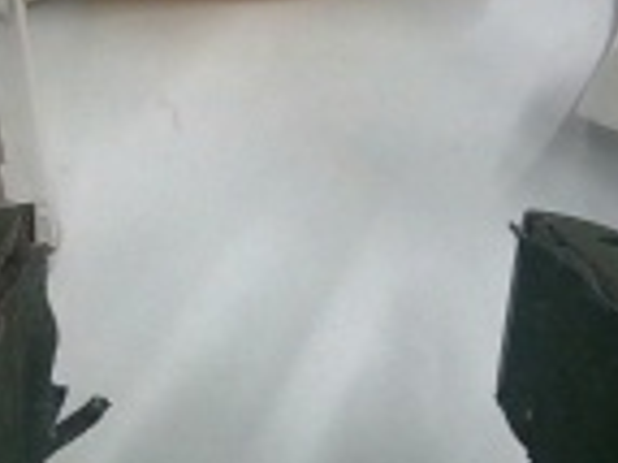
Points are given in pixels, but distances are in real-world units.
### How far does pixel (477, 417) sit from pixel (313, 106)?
About 6.3 centimeters.

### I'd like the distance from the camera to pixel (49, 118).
I'd estimate 15.6 centimeters.

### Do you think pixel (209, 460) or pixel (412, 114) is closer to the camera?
Pretty sure it's pixel (209, 460).

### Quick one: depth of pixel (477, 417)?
About 13.1 centimeters.

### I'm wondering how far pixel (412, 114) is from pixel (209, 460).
About 7.4 centimeters apart.

